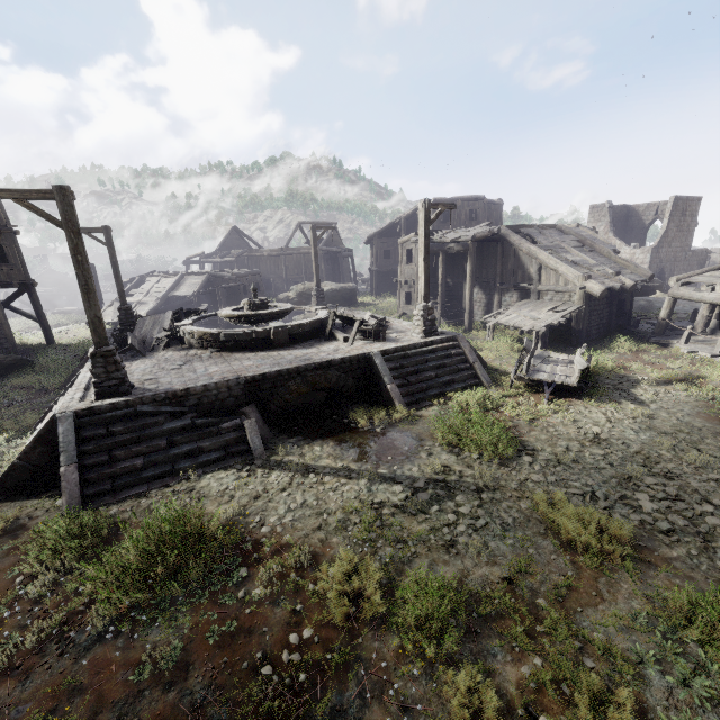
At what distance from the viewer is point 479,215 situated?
31016 millimetres

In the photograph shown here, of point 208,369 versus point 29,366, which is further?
point 29,366

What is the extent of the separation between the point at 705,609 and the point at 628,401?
7.71m

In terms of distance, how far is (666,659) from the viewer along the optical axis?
164 inches

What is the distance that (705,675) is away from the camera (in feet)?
13.1

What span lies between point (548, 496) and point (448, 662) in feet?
11.8

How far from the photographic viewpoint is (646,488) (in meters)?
6.99

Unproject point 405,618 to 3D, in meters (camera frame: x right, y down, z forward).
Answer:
(0.61, 3.45, 4.81)

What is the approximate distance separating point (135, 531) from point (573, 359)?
542 inches

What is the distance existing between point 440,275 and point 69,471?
766 inches

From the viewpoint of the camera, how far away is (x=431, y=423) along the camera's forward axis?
10102 mm

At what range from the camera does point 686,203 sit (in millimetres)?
30547

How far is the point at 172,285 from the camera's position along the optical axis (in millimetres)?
29469

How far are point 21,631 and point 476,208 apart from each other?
34.1 meters

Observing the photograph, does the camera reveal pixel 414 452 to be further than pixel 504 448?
Yes

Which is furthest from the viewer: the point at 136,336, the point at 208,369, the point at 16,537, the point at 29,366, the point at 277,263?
the point at 277,263

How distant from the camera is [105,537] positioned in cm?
641

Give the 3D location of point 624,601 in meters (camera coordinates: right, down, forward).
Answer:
(3.60, 3.28, 4.89)

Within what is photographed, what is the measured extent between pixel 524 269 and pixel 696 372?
890 cm

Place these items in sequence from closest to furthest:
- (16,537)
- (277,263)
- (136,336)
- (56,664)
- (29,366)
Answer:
1. (56,664)
2. (16,537)
3. (136,336)
4. (29,366)
5. (277,263)

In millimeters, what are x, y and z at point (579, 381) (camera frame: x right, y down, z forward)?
(7408, 739, 12125)

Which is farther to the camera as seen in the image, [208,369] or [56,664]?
[208,369]

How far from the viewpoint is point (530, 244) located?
1878 cm
